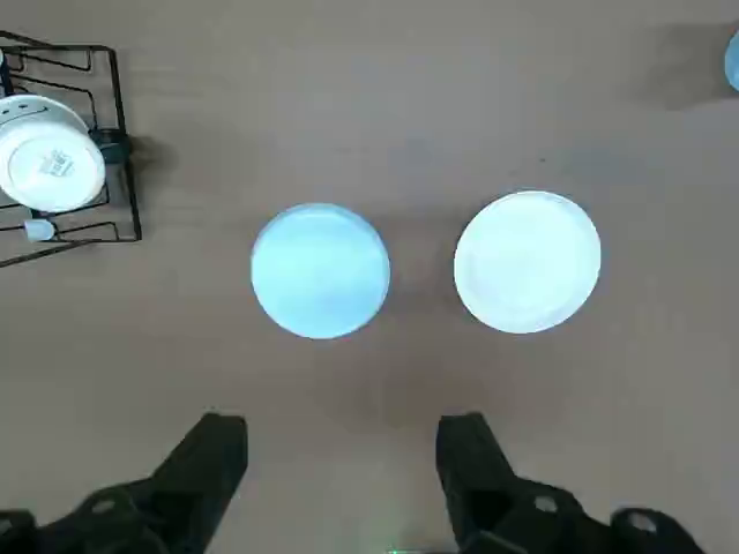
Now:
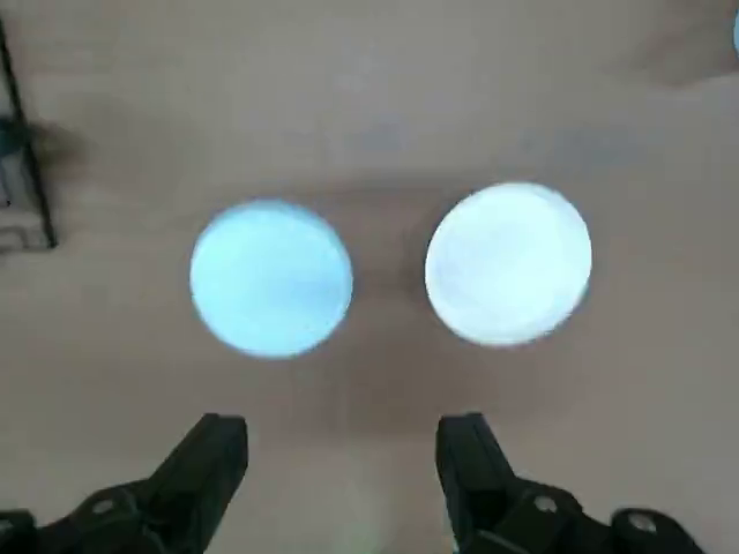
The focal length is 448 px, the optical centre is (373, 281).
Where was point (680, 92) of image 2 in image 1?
[680, 116]
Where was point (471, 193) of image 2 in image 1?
[494, 200]
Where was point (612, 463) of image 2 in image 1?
[624, 454]
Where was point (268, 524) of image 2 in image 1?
[304, 499]
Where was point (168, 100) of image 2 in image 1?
[242, 119]
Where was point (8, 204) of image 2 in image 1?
[106, 203]
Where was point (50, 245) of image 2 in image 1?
[137, 238]
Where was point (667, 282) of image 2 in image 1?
[673, 283]
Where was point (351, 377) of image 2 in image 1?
[385, 363]
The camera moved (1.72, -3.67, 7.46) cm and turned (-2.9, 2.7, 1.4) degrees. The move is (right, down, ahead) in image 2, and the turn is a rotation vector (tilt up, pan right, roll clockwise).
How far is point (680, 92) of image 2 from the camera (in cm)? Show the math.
Same point in image 1: (680, 116)
Lens distortion: small
Corrected for the turn = (680, 116) rotated by (2.9, -2.7, -1.4) degrees = (651, 88)
Disparity in x = 651 - 680 = -29 px
Pixels from centre = 651 - 373 = 278 px
Depth = (focal length × move right - pixels from centre × move ahead) / disparity = (448 × 1.72 - 278 × 7.46) / (-29) = (770.56 - 2073.88) / (-29) = -1303.32 / (-29) = 44.9 cm
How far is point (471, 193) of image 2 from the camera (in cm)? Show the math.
Same point in image 1: (494, 200)
Lens distortion: small
Corrected for the turn = (494, 200) rotated by (2.9, -2.7, -1.4) degrees = (470, 175)
Disparity in y = 175 - 193 = -18 px
Pixels from centre = 175 - 281 = -106 px
Depth = (focal length × move down - pixels from centre × move ahead) / disparity = (448 × (-3.67) - (-106) × 7.46) / (-18) = (-1644.16 - (-790.76)) / (-18) = -853.4 / (-18) = 47.4 cm
